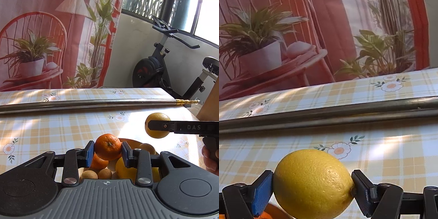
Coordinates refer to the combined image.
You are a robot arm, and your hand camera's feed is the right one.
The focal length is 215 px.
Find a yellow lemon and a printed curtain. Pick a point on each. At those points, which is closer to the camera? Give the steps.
Yellow lemon: pixel (313, 184), depth ≈ 11.4 cm
Printed curtain: pixel (265, 10), depth ≈ 57.5 cm
Depths: 11.4 < 57.5
Closer to the camera: yellow lemon
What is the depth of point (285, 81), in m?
0.711
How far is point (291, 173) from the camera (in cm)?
11.9
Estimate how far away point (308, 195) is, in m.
0.112
